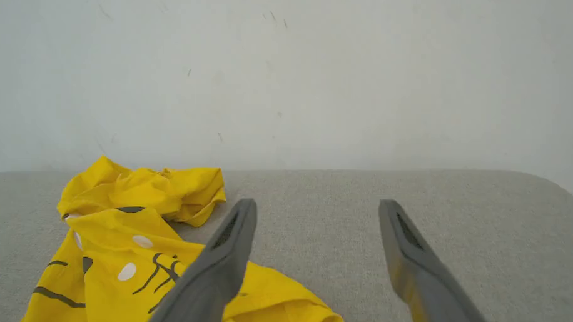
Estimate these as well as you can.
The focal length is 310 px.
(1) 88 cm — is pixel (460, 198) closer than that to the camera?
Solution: Yes.
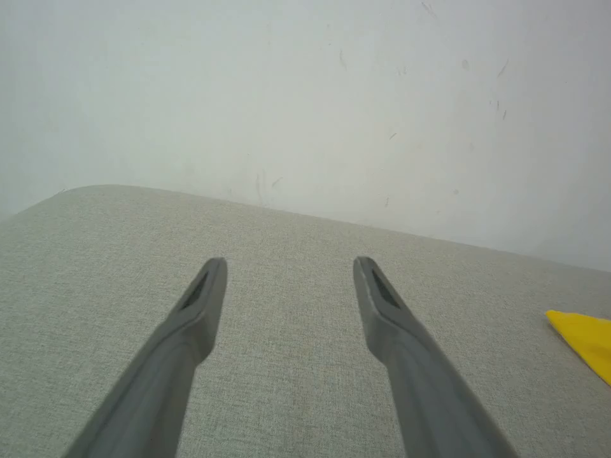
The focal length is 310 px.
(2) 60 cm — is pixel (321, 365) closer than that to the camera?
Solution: Yes.
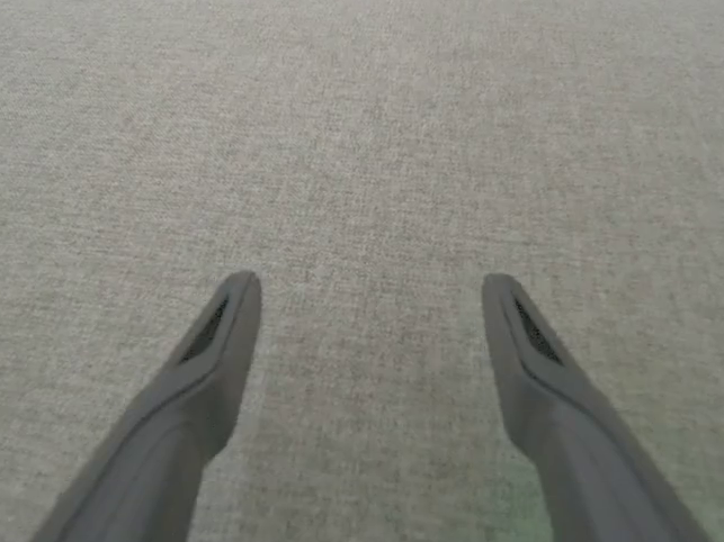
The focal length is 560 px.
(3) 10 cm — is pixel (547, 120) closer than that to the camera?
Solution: No.
